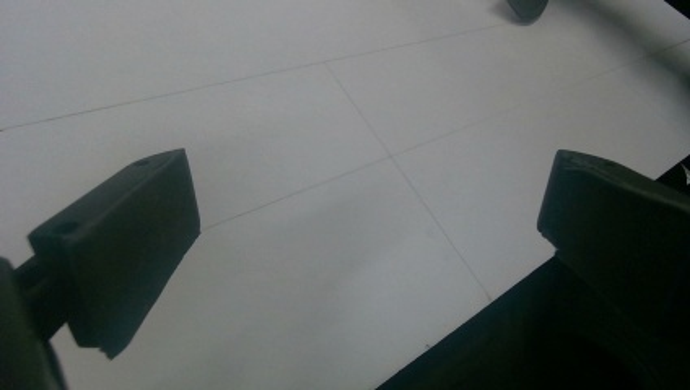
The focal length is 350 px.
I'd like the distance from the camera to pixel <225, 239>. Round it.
Its depth is about 18 centimetres.
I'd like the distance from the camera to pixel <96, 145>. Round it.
Its depth is about 19 centimetres.
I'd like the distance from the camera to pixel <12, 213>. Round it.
Its depth is about 16 centimetres.
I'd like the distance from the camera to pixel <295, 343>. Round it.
Its depth is about 17 centimetres.
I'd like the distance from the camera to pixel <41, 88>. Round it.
Its depth is about 20 centimetres.
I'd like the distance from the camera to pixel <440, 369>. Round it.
Its depth is about 18 centimetres.
